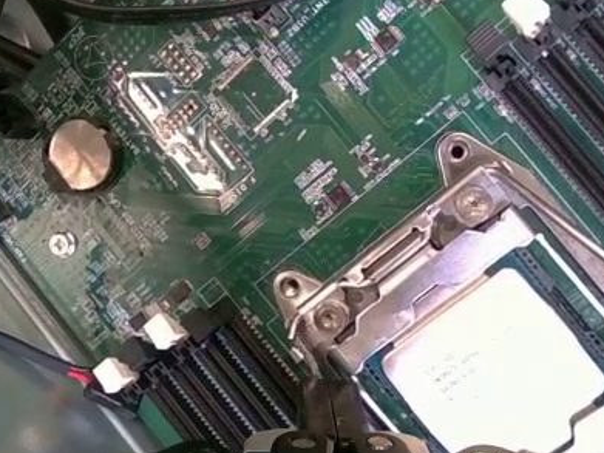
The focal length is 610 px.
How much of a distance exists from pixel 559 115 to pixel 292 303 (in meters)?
0.08

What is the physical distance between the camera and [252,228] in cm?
16.6

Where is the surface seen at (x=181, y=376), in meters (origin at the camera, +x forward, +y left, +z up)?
(0.170, 0.034, -0.042)

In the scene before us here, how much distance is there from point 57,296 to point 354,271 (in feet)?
0.30

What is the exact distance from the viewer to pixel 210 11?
0.14m

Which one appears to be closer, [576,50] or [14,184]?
[576,50]

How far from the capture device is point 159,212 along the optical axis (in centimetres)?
17.1

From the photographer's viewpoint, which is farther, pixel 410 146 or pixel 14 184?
pixel 14 184

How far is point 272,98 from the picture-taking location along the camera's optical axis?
161 mm

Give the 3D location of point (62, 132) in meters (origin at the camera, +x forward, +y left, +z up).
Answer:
(0.169, 0.067, 0.027)

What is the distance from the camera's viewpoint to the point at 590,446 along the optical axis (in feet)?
0.48

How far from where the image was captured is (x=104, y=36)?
0.17m

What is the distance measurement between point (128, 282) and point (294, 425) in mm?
63

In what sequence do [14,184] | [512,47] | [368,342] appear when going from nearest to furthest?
[512,47]
[368,342]
[14,184]

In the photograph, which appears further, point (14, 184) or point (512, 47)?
point (14, 184)

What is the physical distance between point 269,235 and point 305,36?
0.174 feet

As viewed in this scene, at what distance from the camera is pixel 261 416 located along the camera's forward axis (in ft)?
0.55

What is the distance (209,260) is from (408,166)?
6.0cm

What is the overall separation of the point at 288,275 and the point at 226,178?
0.103 feet

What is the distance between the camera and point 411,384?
154mm

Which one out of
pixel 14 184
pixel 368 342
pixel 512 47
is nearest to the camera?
pixel 512 47

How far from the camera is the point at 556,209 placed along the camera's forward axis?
0.15 meters

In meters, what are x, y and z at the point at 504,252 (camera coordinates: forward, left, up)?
(0.146, -0.048, -0.006)
